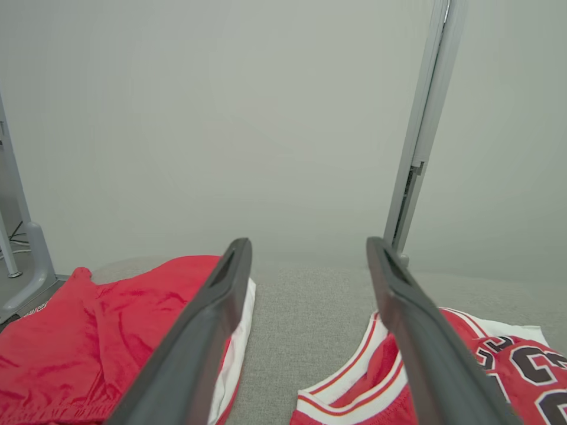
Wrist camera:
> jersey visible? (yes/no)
Yes.
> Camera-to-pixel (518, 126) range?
Pixel (518, 126) appears at a camera distance of 631 mm.
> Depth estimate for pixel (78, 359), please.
Judging by eye, pixel (78, 359) is 257 mm from the camera.
